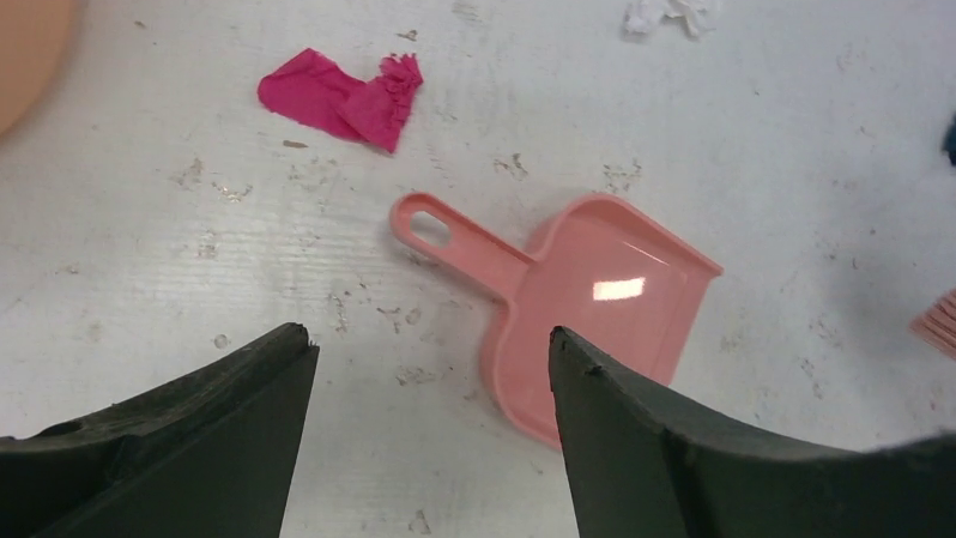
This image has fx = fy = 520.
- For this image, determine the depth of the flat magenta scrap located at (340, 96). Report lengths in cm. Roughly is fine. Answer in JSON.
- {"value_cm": 28}
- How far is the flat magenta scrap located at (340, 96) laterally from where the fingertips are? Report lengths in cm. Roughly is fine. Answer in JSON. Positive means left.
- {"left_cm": 5}
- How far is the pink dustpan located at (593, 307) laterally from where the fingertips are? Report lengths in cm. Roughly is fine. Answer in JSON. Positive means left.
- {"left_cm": -9}
